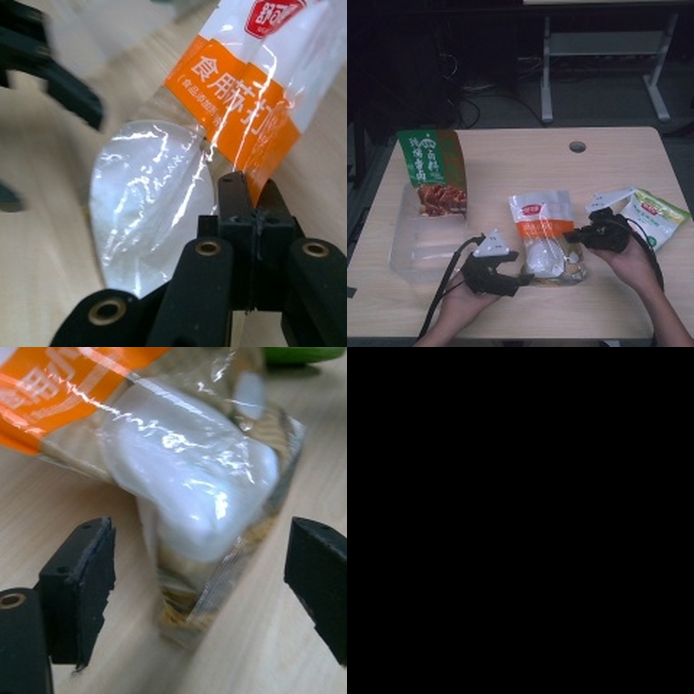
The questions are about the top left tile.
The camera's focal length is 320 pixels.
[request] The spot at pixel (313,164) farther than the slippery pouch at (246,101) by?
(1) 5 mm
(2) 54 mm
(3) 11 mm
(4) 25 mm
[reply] 2
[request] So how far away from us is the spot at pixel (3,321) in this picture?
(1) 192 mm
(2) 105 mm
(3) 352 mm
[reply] 1
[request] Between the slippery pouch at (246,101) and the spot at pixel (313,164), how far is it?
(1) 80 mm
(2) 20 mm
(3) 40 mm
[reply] 1
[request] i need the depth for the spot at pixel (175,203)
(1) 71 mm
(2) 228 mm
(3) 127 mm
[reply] 3
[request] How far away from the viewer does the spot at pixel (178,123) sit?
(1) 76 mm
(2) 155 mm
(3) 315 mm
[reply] 2
